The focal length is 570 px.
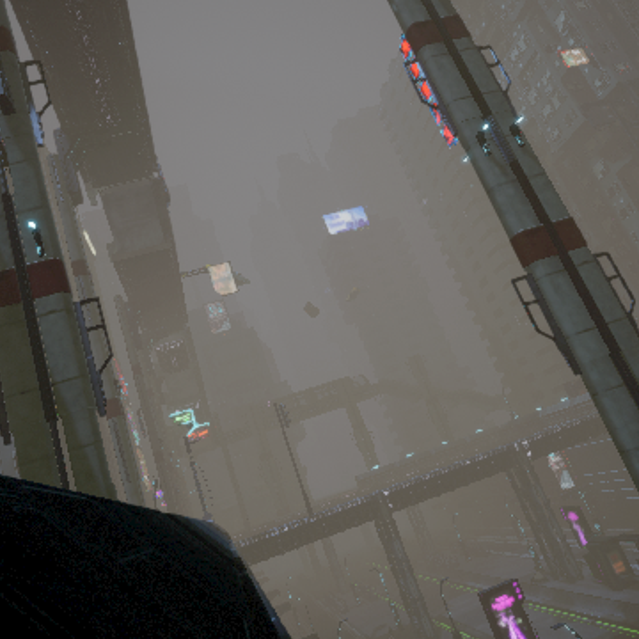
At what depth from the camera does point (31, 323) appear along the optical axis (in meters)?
15.0

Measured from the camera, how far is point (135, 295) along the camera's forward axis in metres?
58.4

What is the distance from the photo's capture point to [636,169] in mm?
67584

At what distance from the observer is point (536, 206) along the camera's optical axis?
19031mm

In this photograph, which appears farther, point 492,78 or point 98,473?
point 492,78

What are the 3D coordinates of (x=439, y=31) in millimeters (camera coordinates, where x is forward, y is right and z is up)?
(21162, 4359, 10693)

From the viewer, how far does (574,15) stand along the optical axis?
208 ft

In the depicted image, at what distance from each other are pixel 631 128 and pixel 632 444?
60.5m

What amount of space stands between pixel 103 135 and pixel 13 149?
23.9 meters

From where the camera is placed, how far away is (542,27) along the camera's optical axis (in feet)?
232

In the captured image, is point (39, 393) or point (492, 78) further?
point (492, 78)

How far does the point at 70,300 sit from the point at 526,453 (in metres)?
46.8

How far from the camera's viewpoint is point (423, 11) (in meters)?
21.4

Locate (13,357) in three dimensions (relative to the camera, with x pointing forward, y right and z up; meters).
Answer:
(14.77, -8.26, -1.02)

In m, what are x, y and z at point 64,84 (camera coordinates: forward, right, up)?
(33.70, -15.75, 14.47)

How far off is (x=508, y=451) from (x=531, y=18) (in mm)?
56032

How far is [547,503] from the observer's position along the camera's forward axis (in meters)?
51.6

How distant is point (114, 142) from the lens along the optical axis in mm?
40109

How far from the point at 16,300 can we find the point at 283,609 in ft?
165

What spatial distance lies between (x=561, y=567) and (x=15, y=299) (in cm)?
5279

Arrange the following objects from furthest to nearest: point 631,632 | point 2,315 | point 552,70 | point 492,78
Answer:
point 552,70 > point 631,632 > point 492,78 > point 2,315

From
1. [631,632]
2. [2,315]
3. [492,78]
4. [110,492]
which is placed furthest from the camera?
[631,632]

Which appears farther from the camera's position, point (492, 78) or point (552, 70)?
point (552, 70)
